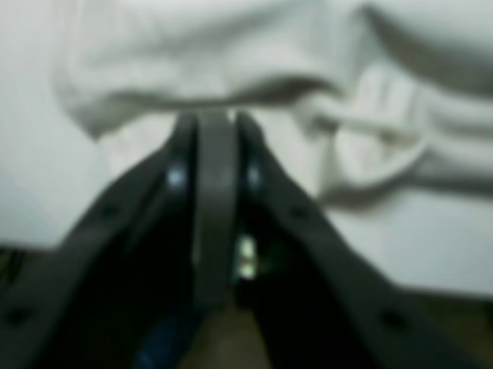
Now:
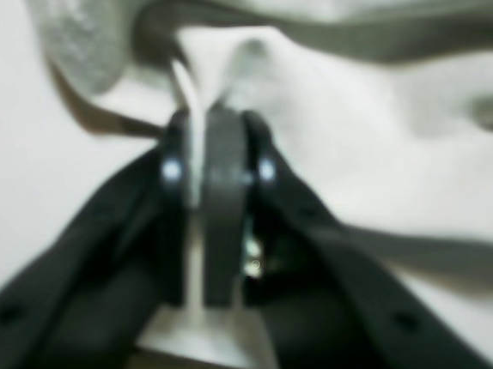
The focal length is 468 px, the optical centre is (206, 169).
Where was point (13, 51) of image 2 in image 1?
[63, 119]
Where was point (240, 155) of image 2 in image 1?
on the gripper
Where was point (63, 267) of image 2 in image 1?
on the gripper
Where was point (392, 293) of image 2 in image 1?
on the gripper
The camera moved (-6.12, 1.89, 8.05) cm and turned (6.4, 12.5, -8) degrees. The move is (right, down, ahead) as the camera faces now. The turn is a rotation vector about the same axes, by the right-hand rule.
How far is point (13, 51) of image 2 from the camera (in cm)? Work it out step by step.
Match in image 1: (63, 119)
Lens distortion: small
Corrected for the turn = (63, 119) rotated by (-6.4, -12.5, 8) degrees = (-51, 141)
Parallax in y = 141 - 51 = 90 px
Pixels from centre = 141 - 169 = -28 px
Depth = (focal length * move down - pixels from centre * move ahead) / parallax = (468 * 1.89 - (-28) * 8.05) / 90 = (884.52 - (-225.4)) / 90 = 1109.92 / 90 = 12.3 cm
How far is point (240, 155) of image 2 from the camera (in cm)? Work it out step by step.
Match in image 1: it moves with the camera, so can't triangulate
Estimated depth ~ 9.9 cm
